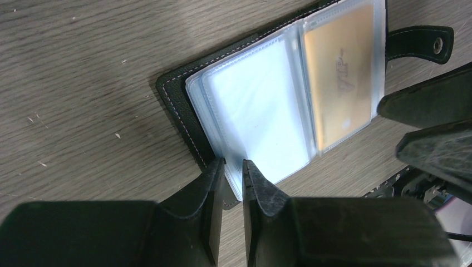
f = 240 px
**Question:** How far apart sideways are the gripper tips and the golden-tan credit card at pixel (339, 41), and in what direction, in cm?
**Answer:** 6.6cm right

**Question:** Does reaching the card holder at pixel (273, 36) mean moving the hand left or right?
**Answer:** right

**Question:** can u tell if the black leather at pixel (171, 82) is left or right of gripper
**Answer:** left

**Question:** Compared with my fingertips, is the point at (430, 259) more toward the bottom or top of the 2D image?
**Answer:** bottom

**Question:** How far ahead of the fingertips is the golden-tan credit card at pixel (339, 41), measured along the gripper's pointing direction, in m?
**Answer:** 0.055m

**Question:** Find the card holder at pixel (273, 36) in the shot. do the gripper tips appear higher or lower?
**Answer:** lower

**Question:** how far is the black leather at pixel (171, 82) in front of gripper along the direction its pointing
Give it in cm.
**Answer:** 1.2cm

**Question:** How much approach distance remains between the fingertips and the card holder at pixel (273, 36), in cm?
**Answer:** 4.0cm

